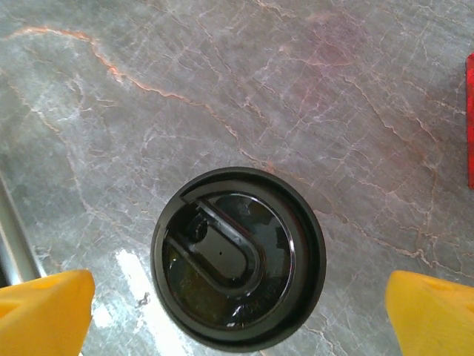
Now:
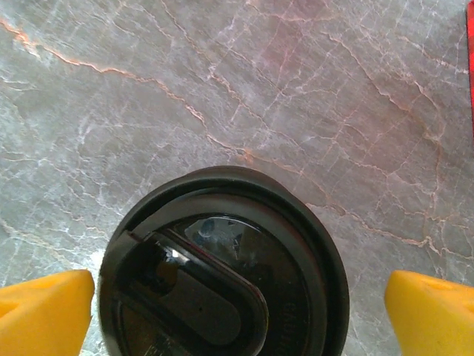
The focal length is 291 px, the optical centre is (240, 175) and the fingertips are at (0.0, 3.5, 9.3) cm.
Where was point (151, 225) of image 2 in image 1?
[195, 194]
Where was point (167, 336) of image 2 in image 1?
[196, 269]
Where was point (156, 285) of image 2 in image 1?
[192, 237]
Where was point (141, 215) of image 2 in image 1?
[189, 189]
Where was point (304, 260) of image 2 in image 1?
[293, 229]
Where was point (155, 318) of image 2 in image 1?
[190, 257]
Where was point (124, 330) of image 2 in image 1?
[169, 264]
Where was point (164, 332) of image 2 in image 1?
[195, 266]
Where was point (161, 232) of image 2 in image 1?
[201, 200]
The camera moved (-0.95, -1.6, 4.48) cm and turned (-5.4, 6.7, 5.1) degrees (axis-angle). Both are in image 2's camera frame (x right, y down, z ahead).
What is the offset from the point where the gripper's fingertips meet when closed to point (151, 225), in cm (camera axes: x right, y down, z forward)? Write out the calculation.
In image 1: (195, 194)
Lens distortion: small
With the camera's turn undone = (195, 194) rotated by (5.4, -6.7, -5.1) degrees = (160, 172)
Shift in y = 172 - 225 = -53 px
Pixels from centre = 172 - 175 = -3 px
Depth = (focal length * move down - pixels from centre * move ahead) / shift = (291 * (-1.6) - (-3) * 4.48) / (-53) = (-465.6 - (-13.44)) / (-53) = -452.16 / (-53) = 8.5 cm
Right of the camera = (x - centre x) * depth / focal length = (151 - 240) * 8.5 / 291 = -2.6 cm
Down from the camera = (y - centre y) * depth / focal length = (225 - 175) * 8.5 / 291 = 1.5 cm
Offset = (right, down, depth) - fingertips = (-2.6, 1.5, 8.5) - (0.0, 3.5, 9.3) = (-2.6, -2.0, -0.8) cm
Is that point where the fingertips would close? no
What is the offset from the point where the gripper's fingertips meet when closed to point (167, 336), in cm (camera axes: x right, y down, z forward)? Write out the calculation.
In image 1: (196, 269)
Lens distortion: small
With the camera's turn undone = (196, 269) rotated by (5.4, -6.7, -5.1) degrees = (169, 246)
Shift in y = 246 - 336 = -90 px
Pixels from centre = 246 - 175 = 71 px
Depth = (focal length * move down - pixels from centre * move ahead) / shift = (291 * (-1.6) - 71 * 4.48) / (-90) = (-465.6 - 318.08) / (-90) = -783.68 / (-90) = 8.7 cm
Right of the camera = (x - centre x) * depth / focal length = (167 - 240) * 8.7 / 291 = -2.2 cm
Down from the camera = (y - centre y) * depth / focal length = (336 - 175) * 8.7 / 291 = 4.8 cm
Offset = (right, down, depth) - fingertips = (-2.2, 4.8, 8.7) - (0.0, 3.5, 9.3) = (-2.2, 1.3, -0.6) cm
Is that point where the fingertips would close? maybe
